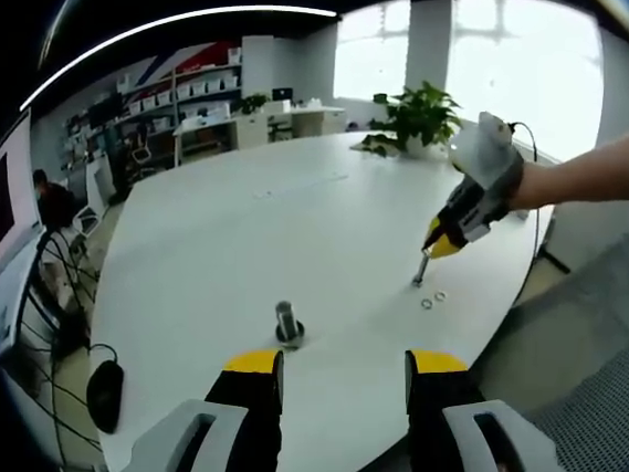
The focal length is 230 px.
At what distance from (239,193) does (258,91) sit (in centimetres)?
525.2

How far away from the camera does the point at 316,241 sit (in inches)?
17.55

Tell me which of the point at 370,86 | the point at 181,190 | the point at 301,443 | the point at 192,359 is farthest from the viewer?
the point at 370,86

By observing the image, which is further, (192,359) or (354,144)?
(354,144)

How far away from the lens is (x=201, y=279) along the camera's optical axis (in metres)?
0.370

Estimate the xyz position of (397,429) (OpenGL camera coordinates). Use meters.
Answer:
(0.081, -0.204, -0.173)

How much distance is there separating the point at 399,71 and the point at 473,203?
3.496m

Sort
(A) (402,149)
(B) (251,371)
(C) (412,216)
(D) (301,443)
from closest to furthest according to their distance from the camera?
(B) (251,371) → (D) (301,443) → (C) (412,216) → (A) (402,149)

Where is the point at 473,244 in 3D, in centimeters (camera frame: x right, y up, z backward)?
(34.5, -1.6, -42.5)

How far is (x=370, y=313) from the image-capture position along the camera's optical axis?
30.7 cm

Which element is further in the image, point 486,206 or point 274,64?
point 274,64

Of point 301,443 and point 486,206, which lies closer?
point 301,443

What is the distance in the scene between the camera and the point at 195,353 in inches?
10.09

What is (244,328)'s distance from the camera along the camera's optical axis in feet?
0.958

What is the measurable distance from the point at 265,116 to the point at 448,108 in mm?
2461

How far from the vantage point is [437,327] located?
10.86 inches

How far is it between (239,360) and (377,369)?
0.208m

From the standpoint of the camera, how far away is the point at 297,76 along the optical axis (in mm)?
4751

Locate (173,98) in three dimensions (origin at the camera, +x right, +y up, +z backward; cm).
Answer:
(-319.0, 300.8, -379.8)

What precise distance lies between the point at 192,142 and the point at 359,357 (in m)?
5.328

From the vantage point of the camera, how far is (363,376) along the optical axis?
9.14 inches

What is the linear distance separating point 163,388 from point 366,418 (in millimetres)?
254

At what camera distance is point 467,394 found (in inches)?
2.17
